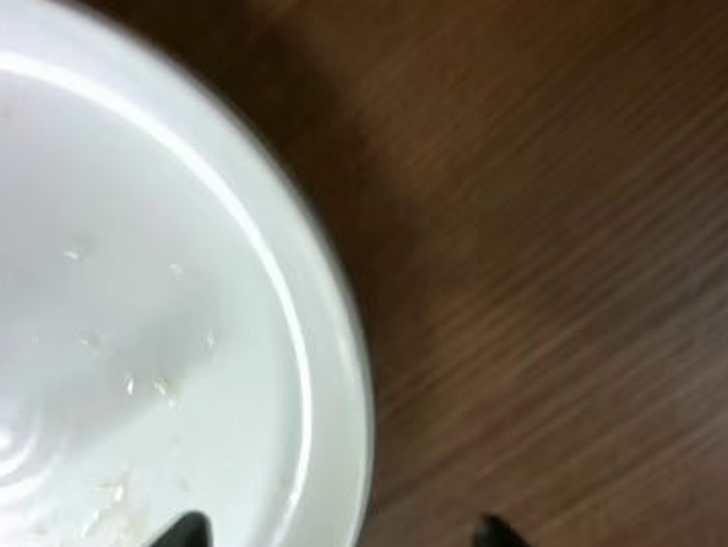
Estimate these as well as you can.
tcp to the white plate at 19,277 along the approach axis, how far
In inches, please. Answer in a sentence.
Answer: The axial distance from the jaws to the white plate is 2.4 inches.
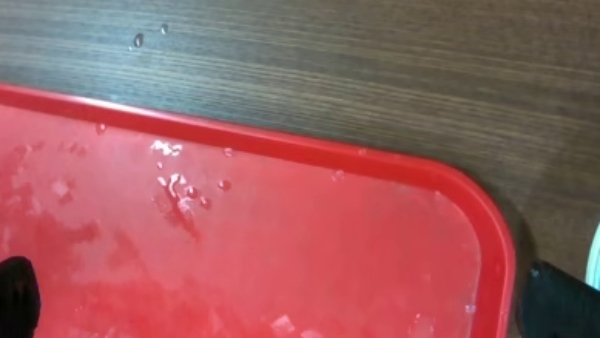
tcp to the small tray at 249,253 along the approach axis, how far
In inches, please. Answer in a sentence.
Answer: The axial distance from the jaws to the small tray at 249,253 is 6.0 inches.
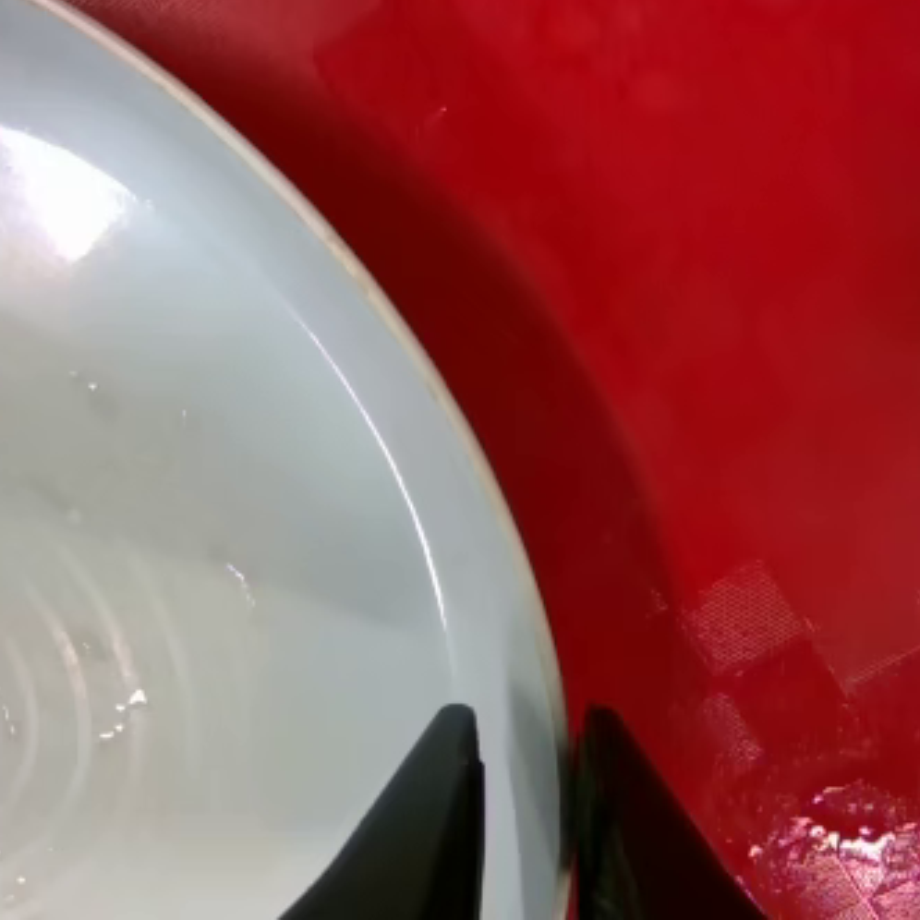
tcp to the white plate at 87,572 along the approach axis, how far
In inches, please. Answer in a sentence.
Answer: The axial distance from the jaws to the white plate is 0.8 inches.
